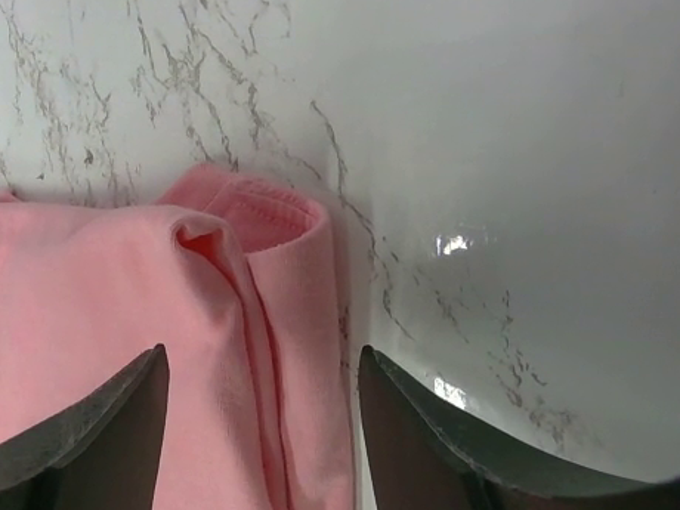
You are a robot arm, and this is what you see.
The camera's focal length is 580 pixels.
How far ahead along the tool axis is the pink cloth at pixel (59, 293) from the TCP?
5.7 centimeters ahead.
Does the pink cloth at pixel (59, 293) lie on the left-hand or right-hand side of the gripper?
Easy: left.
